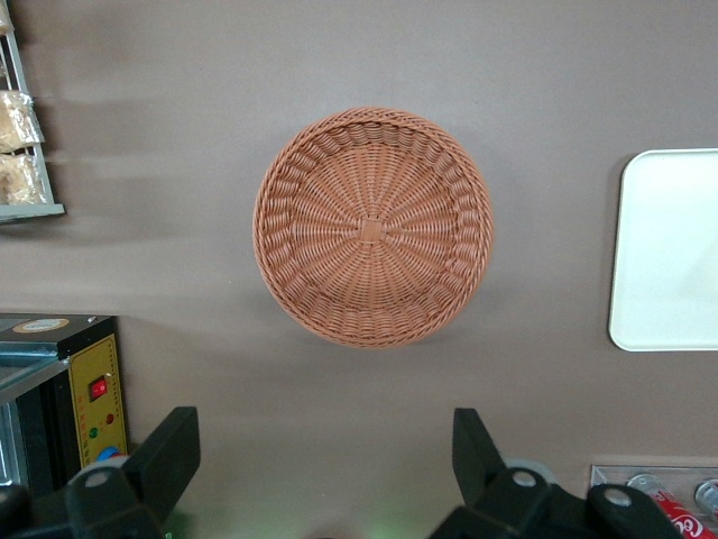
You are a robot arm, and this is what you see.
Question for the scene: gripper goes 95 cm ahead in its facing direction — is the basket at (373, 227) still beyond it? (Y/N) -> N
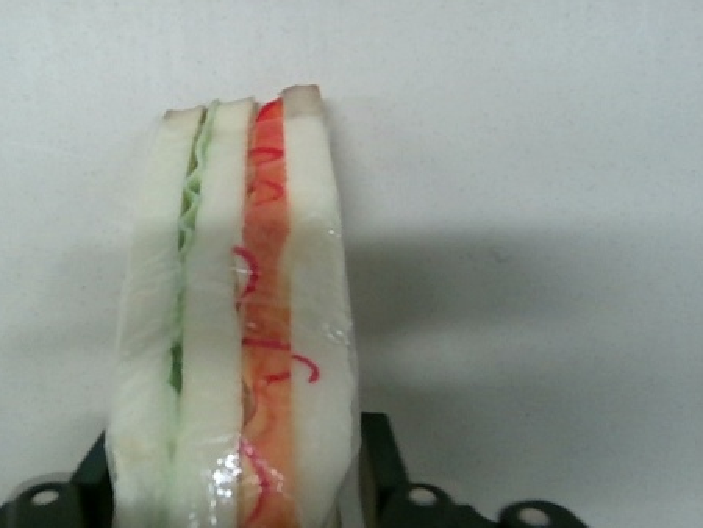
Question for the scene: gripper goes 8 cm ahead in its facing direction — is the tray at (545, 96) still beyond it? (Y/N) -> N
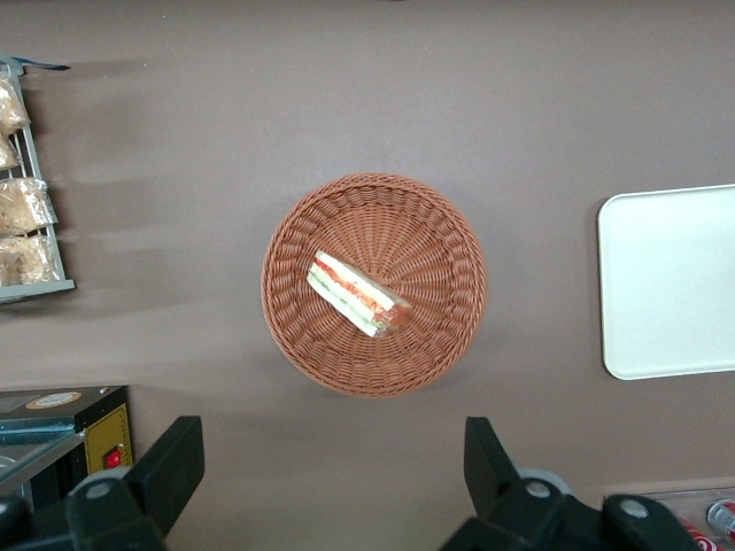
Question for the scene: gripper goes 30 cm ahead in its facing direction — is the sandwich at (357, 295) still beyond it? (Y/N) -> Y
